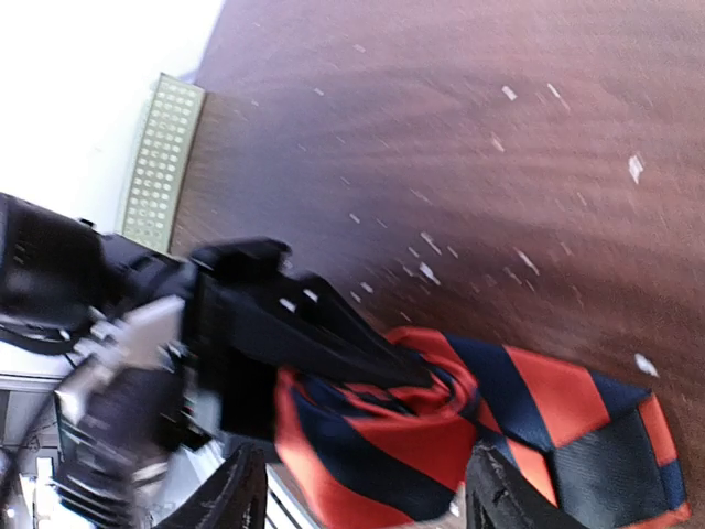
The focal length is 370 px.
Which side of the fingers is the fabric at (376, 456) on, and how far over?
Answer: Right: 0.4 cm
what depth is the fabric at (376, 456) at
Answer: 10.8 cm
